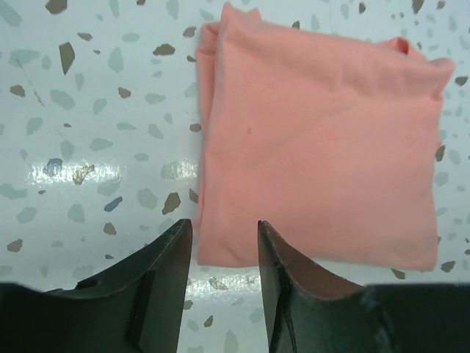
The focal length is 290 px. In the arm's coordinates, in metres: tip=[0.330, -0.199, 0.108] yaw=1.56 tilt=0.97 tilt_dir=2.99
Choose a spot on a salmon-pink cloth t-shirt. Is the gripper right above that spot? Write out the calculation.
Salmon-pink cloth t-shirt: pixel (320, 123)
Spot straight below the gripper: (208, 221)
Offset right in the image ≈ 0.091 m
Offset up in the image ≈ 0.080 m
Image right, in the arm's axes = (cos(yaw), sin(yaw)) = (cos(1.56), sin(1.56)) = (0.011, 1.000)
Image up, in the arm's axes = (-sin(yaw), cos(yaw)) = (-1.000, 0.011)
Move = offset right × image right + offset up × image up = 0.091 × (0.011, 1.000) + 0.080 × (-1.000, 0.011) = (-0.079, 0.092) m
Target = tip + move = (0.330, -0.199) + (-0.079, 0.092) = (0.251, -0.107) m
Length of the move = √((-0.079)² + 0.092²) = 0.121 m
Lined up (within 0.02 m)? 0.121 ≥ 0.02, so no
